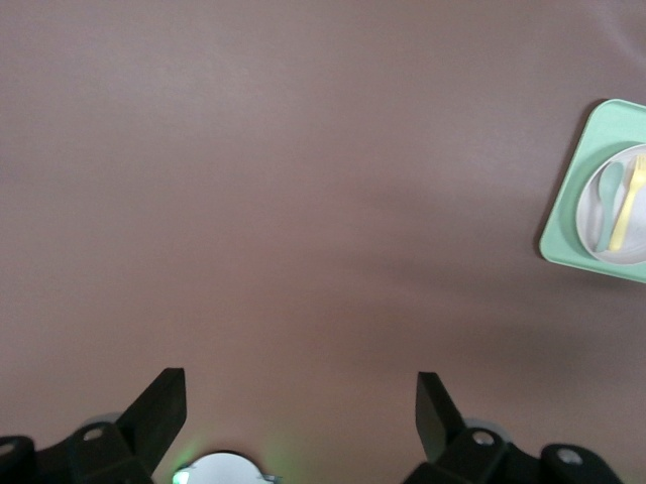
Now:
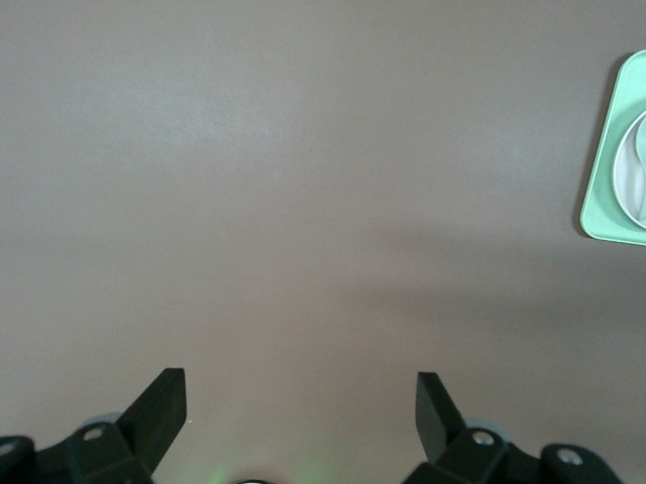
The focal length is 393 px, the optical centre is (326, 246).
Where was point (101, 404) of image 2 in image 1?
[84, 376]
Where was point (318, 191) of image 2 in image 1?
[306, 196]
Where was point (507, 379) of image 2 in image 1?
[458, 376]
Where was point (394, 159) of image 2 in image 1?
[379, 174]
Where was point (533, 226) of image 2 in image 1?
[498, 245]
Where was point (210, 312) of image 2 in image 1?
[195, 299]
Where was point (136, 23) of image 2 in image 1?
[139, 14]
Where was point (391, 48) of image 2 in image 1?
[388, 69]
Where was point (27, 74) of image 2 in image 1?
[21, 52]
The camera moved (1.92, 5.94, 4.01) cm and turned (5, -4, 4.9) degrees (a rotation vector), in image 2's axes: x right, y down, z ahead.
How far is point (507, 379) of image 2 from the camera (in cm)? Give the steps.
In image 1: (458, 376)
Lens distortion: small
Without the rotation = (458, 376) rotated by (-5, 4, -4.9) degrees = (507, 406)
Parallax in y = 406 - 379 = 27 px
Pixels from centre = 406 - 246 = 160 px
Depth = (focal length · move down - pixels from centre · move ahead) / parallax = (393 · 5.94 - 160 · 4.01) / 27 = (2334.42 - 641.6) / 27 = 1692.82 / 27 = 62.7 cm
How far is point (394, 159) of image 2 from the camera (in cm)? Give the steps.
In image 1: (379, 174)
Lens distortion: small
Without the rotation = (379, 174) rotated by (-5, 4, -4.9) degrees = (401, 203)
Parallax in y = 203 - 159 = 44 px
Pixels from centre = 203 - 246 = -43 px
Depth = (focal length · move down - pixels from centre · move ahead) / parallax = (393 · 5.94 - (-43) · 4.01) / 44 = (2334.42 - (-172.43)) / 44 = 2506.85 / 44 = 57.0 cm
